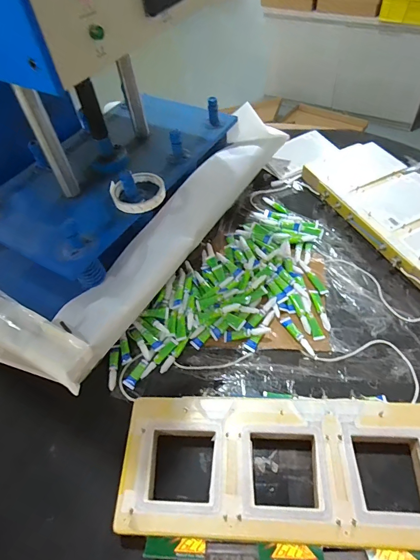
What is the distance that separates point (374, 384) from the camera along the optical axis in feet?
1.846

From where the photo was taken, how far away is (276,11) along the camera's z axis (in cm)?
214.6

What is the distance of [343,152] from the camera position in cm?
86.7

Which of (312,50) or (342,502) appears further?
(312,50)

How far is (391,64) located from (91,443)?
239.1 centimetres

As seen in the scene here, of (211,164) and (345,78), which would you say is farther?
(345,78)

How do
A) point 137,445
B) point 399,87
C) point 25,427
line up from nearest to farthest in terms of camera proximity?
point 137,445, point 25,427, point 399,87

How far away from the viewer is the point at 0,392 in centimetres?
59.5

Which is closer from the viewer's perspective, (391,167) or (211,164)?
(211,164)

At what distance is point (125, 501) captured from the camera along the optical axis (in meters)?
0.459

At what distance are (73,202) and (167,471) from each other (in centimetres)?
46.5

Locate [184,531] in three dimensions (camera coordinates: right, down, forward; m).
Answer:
(-0.031, 0.307, 0.441)

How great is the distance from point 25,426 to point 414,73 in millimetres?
2468

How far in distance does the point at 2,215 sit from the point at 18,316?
0.199 meters

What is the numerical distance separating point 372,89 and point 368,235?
6.195 feet

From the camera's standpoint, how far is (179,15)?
43.7cm

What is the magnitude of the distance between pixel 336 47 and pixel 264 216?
6.255ft

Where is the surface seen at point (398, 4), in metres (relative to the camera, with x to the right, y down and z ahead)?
(0.960, -1.401, 1.835)

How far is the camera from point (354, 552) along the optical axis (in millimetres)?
419

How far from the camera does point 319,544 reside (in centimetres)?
42.1

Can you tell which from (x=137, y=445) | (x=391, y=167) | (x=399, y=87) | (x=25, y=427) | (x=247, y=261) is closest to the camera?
(x=137, y=445)

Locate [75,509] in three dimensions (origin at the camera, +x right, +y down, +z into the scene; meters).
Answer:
(-0.187, 0.319, 0.501)

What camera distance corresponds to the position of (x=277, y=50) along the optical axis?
228.7 centimetres
